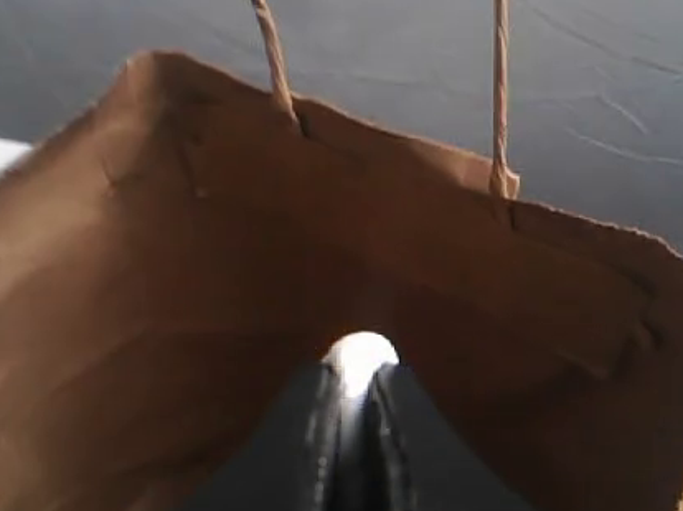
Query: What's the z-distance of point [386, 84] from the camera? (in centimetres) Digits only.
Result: 81.9
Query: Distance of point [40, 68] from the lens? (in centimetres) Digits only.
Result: 91.4
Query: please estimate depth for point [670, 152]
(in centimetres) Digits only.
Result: 79.5
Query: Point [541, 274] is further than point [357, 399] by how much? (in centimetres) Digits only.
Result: 12.3
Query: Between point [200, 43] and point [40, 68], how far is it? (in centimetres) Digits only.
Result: 21.1
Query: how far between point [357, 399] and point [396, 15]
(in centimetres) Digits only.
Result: 69.4
